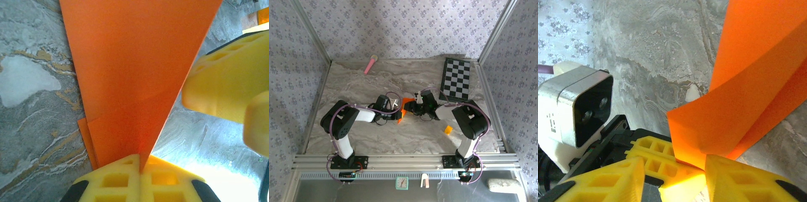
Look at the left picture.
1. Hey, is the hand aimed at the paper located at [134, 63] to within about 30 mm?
nope
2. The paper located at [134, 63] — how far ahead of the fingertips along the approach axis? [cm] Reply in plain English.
Along the gripper's pointing direction, the paper located at [134, 63] lies ahead of the fingertips by 1.7 cm.
